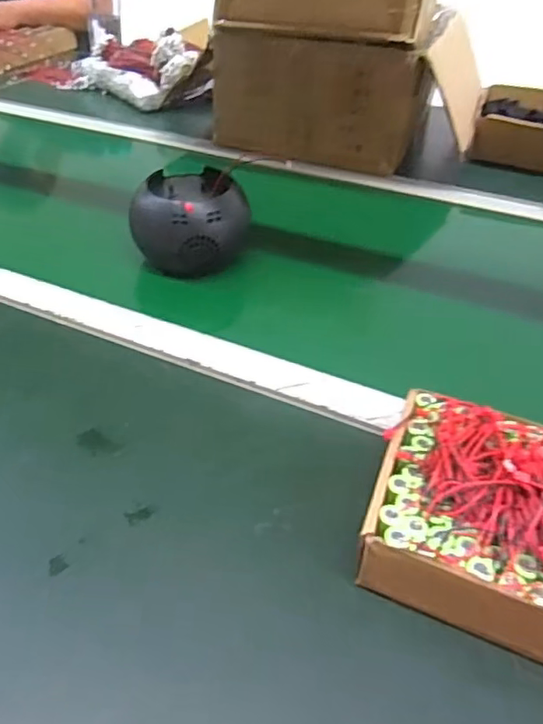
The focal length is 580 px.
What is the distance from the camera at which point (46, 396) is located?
485 mm

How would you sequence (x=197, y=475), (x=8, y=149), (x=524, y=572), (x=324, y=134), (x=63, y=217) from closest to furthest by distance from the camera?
(x=524, y=572) < (x=197, y=475) < (x=324, y=134) < (x=8, y=149) < (x=63, y=217)

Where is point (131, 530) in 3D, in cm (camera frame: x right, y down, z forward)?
(-9.5, 11.3, 40.0)

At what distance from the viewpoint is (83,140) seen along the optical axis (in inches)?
64.27

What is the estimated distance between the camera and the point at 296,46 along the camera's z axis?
773 millimetres

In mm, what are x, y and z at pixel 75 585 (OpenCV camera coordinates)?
(-122, 138, 369)

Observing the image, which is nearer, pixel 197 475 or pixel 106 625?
pixel 106 625

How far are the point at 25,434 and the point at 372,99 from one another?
0.641m

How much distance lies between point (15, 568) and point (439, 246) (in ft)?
2.646

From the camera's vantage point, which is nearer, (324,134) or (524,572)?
(524,572)

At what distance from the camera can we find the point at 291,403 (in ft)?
1.628

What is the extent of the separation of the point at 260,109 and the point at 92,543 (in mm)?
666

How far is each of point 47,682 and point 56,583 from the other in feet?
0.180

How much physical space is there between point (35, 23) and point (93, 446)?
130.7cm

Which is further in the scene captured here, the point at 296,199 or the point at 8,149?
the point at 8,149

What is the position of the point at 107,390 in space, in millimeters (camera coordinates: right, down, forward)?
(-140, 24, 492)

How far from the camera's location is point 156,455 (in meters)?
0.444

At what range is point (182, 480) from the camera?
43.1cm

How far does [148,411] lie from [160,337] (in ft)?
0.304

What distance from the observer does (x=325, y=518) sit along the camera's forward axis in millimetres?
421

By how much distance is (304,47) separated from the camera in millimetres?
772

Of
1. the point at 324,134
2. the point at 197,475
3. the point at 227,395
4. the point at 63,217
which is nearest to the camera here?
the point at 197,475

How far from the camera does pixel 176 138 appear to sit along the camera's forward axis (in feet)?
3.329
